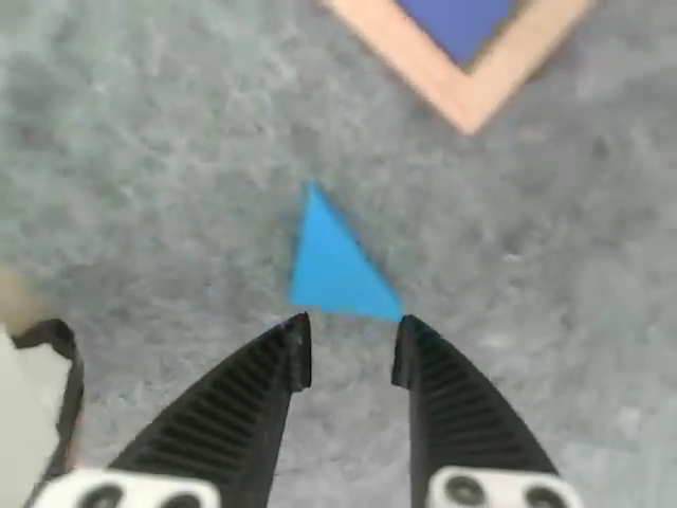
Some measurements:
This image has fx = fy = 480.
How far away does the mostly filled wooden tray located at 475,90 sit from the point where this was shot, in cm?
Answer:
That's 11.9cm.
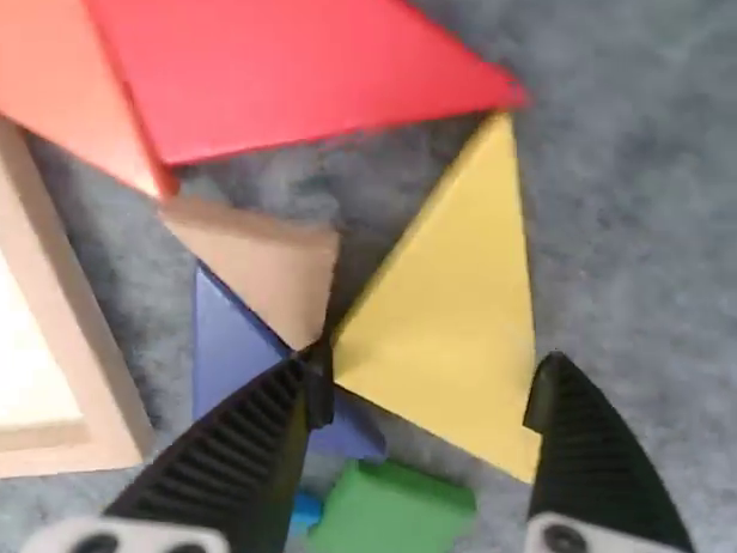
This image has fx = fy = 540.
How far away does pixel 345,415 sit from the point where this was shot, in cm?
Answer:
That's 13.1cm.
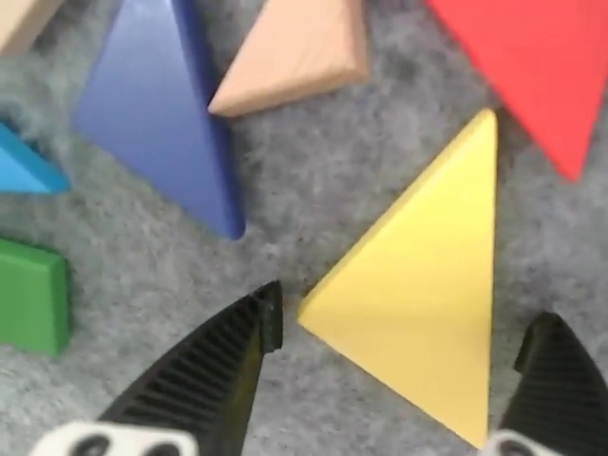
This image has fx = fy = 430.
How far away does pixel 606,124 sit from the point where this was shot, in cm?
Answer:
That's 9.6cm.
